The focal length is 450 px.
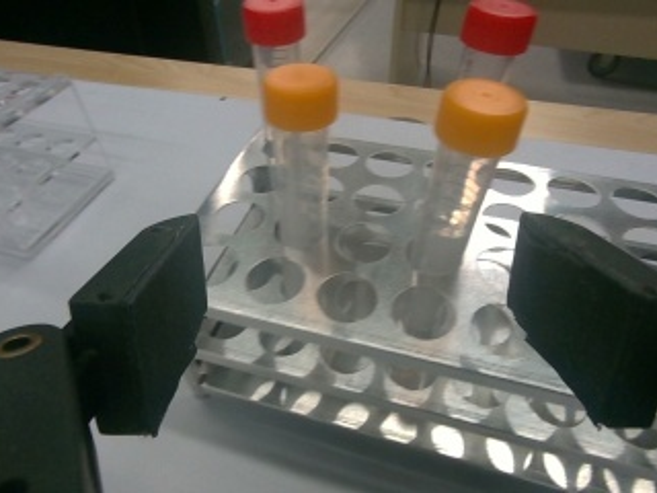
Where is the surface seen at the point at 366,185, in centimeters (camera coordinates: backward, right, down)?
(-17.4, 1.5, -2.4)

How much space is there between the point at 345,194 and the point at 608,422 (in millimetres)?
115

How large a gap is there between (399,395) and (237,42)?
1734 mm

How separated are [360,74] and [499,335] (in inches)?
78.22

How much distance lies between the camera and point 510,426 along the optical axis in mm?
136

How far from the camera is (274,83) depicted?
0.387 ft

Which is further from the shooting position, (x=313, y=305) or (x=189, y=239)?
(x=313, y=305)

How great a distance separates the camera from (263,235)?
0.511 ft

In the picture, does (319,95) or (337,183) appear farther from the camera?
(337,183)

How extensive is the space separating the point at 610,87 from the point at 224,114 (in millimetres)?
2008

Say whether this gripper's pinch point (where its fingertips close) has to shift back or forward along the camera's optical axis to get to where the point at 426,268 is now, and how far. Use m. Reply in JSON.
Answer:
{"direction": "forward", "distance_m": 0.031}

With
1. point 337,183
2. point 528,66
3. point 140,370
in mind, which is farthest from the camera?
point 528,66

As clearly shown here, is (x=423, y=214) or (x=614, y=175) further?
(x=614, y=175)

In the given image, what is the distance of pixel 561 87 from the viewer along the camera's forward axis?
1841 mm

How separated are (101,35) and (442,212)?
4.790 feet

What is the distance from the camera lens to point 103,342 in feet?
0.221

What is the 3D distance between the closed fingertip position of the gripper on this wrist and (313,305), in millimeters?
28

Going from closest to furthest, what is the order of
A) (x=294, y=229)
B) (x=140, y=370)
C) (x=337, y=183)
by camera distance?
(x=140, y=370) < (x=294, y=229) < (x=337, y=183)

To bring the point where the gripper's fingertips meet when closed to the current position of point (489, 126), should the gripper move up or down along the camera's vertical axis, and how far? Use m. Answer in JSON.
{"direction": "up", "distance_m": 0.035}

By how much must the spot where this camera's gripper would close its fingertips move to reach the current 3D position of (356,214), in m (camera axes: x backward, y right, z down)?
(-0.050, 0.002, -0.018)

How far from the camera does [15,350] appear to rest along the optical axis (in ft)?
0.215

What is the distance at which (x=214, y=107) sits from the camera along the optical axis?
0.369 m

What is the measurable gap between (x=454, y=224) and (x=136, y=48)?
1.481 m

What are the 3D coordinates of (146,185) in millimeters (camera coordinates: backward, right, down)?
(-298, -122, -41)

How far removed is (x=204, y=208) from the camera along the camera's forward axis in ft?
0.550

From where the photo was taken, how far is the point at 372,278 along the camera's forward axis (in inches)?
5.53

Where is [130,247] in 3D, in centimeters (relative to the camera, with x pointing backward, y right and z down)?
(-8.4, -3.7, 0.0)
